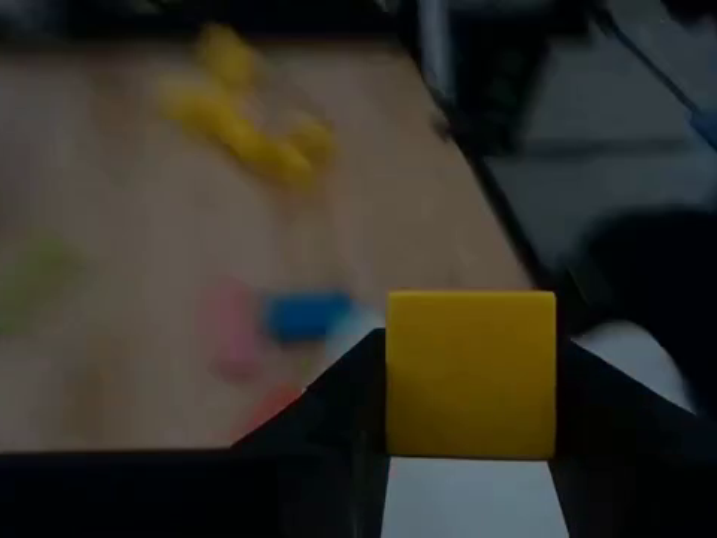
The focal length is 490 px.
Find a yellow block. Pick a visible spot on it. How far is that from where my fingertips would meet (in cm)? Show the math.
Where the fingertips would meet: pixel (469, 358), depth ≈ 11.0 cm
Yellow block: pixel (469, 371), depth ≈ 8.6 cm
Forward = object depth - fingertip depth = 8.6 - 11.0 = -2.4 cm
Right of the fingertips ≈ -0.2 cm
Down from the fingertips ≈ -0.2 cm
Total distance = √(forward² + right² + down²) = √((-2.4)² + (-0.2)² + (-0.2)²) = 2.4 cm
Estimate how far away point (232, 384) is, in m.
0.313
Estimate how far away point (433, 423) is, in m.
0.086
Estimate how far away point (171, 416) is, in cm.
29.5
